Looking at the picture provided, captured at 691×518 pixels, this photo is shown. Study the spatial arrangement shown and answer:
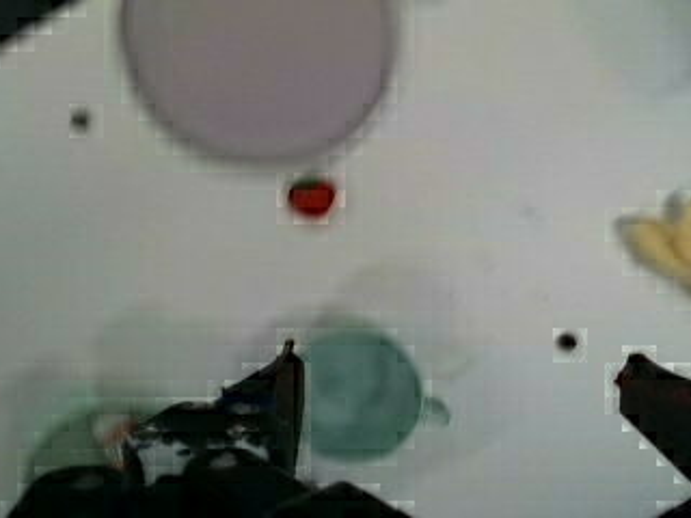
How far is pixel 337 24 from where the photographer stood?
1.908 ft

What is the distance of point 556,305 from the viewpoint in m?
0.602

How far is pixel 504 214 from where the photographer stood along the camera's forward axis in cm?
60.2

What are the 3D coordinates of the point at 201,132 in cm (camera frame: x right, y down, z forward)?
(-12.8, -11.3, 59.2)

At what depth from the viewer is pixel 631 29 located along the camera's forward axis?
605 millimetres

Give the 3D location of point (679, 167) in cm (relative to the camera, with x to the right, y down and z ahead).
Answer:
(29.8, -8.2, 60.5)

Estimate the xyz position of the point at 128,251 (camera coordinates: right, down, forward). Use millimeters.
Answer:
(-193, -7, 590)

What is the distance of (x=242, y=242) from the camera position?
601mm

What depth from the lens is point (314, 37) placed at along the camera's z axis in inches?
22.90

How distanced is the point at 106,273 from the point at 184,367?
11.0 centimetres

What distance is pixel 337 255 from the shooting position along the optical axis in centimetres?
60.6

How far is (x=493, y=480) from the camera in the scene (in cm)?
60.1

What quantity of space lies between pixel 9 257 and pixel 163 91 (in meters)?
0.202

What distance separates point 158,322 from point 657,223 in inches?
17.85

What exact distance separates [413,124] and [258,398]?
0.501 meters

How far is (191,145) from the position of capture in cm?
59.5

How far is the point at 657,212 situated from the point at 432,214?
20.0 cm

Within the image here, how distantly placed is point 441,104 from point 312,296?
209mm
